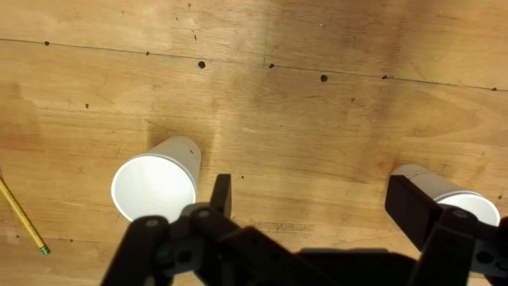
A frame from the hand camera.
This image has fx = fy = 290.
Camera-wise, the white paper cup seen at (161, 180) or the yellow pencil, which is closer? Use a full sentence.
In the depth comparison of the white paper cup seen at (161, 180) and the yellow pencil, the closer one is the white paper cup.
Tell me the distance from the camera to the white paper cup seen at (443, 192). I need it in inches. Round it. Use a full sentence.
The white paper cup seen at (443, 192) appears at a camera distance of 13 inches.
